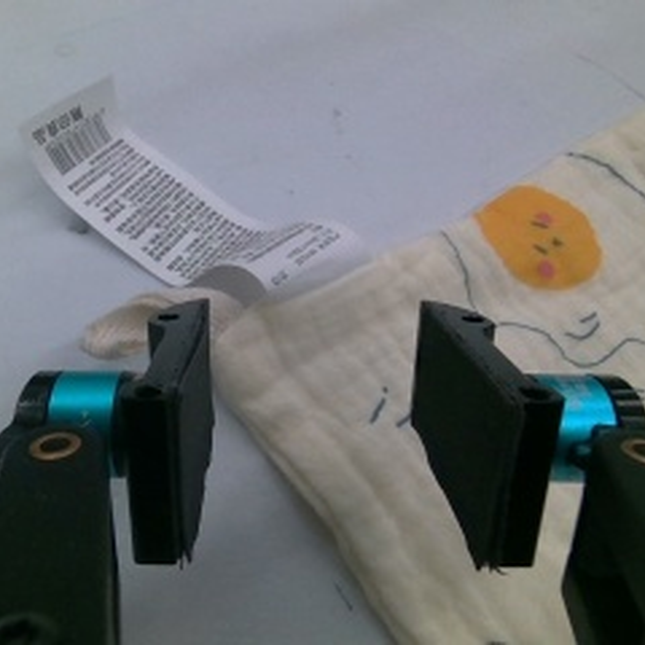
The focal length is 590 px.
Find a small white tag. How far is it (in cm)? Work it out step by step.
Position in the image: (197, 243)
Endpoints: (35, 116), (302, 284)
Span in pixels = √((302 − 35)² + (284 − 116)²) = 315 px
Real span ≈ 8.2 cm
Depth = focal length × real span ÷ span in pixels = 590 × 8.2 ÷ 315 = 15.4 cm
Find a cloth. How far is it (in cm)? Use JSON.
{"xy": [640, 262], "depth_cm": 16.7}
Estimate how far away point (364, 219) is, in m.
0.16
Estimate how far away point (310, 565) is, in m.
0.11
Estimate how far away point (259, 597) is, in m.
0.11
